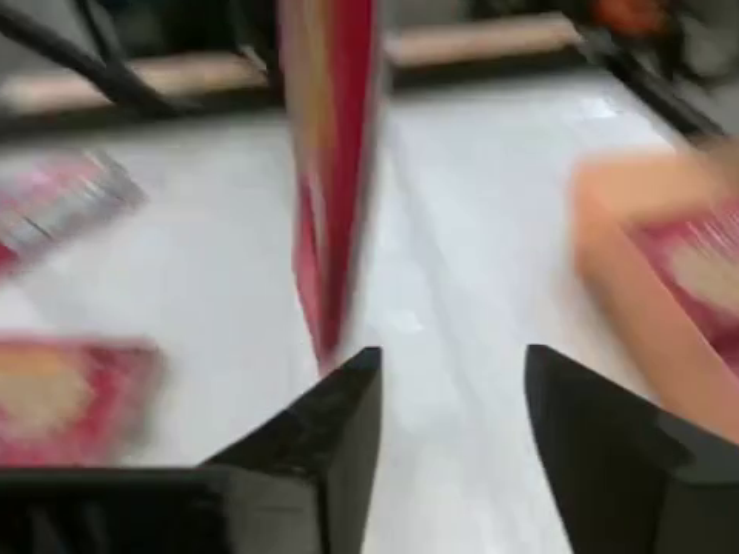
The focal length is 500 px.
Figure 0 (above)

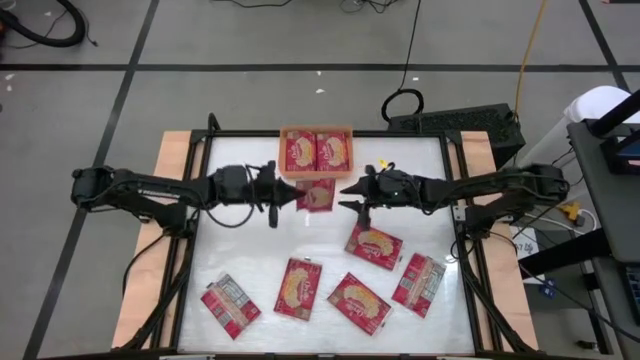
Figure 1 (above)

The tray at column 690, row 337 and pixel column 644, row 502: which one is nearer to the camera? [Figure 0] Pixel column 644, row 502.
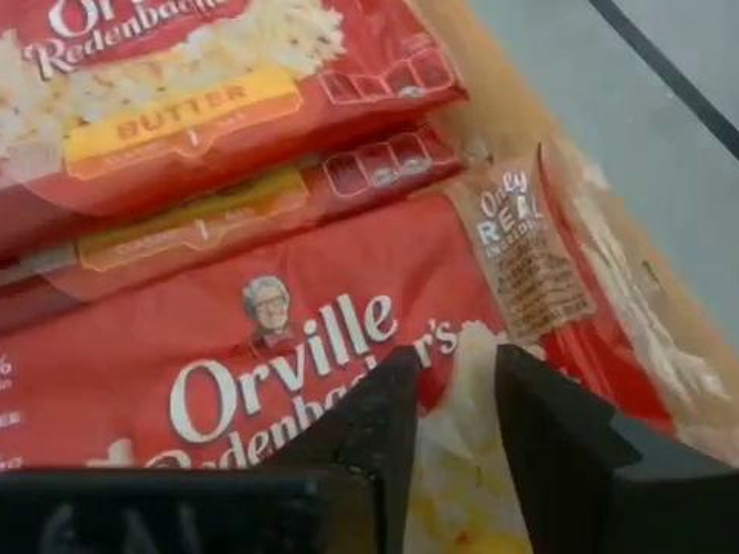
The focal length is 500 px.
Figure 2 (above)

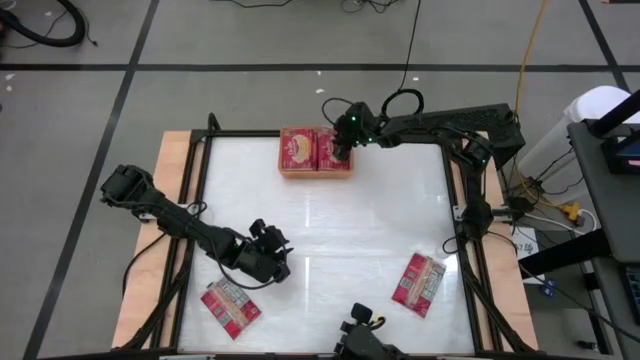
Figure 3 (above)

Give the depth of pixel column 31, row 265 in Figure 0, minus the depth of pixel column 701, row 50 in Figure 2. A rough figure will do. -106 cm.
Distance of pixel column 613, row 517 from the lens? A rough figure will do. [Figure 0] 7 cm.
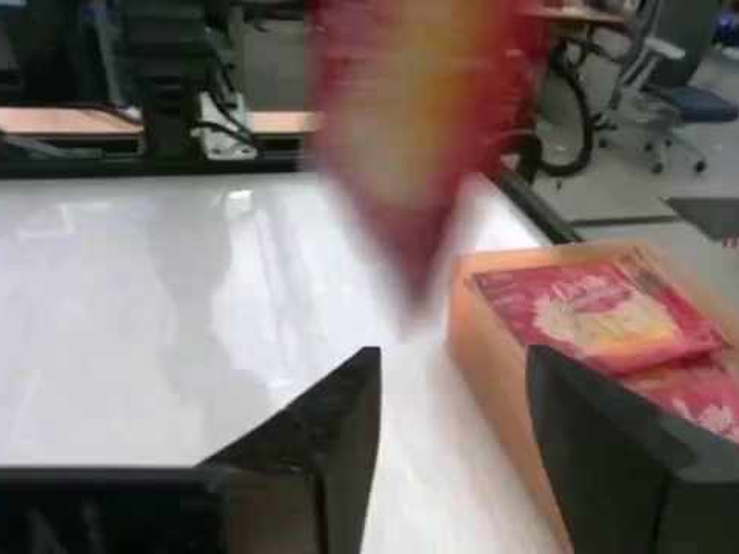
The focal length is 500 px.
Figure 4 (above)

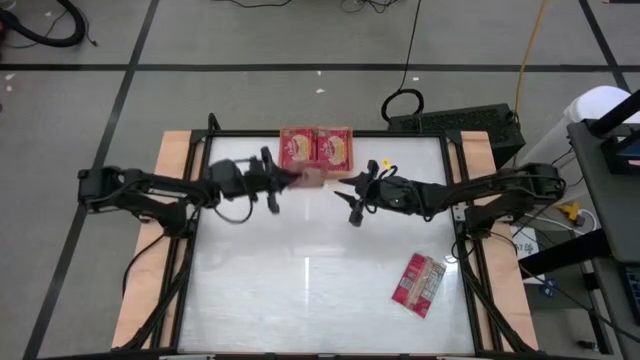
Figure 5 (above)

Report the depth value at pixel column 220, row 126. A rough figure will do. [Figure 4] 53 cm.
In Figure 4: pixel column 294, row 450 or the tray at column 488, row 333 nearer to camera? Pixel column 294, row 450.
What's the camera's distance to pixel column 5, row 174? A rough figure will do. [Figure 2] 12 cm.
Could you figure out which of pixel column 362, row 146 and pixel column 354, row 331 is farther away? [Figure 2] Pixel column 362, row 146.
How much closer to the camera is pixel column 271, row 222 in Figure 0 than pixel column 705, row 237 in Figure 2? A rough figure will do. 76 cm.
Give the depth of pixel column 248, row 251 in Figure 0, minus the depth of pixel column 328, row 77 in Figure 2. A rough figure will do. 25 cm.
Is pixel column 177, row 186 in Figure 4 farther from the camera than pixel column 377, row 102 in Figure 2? Yes.
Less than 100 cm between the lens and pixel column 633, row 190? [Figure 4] No.
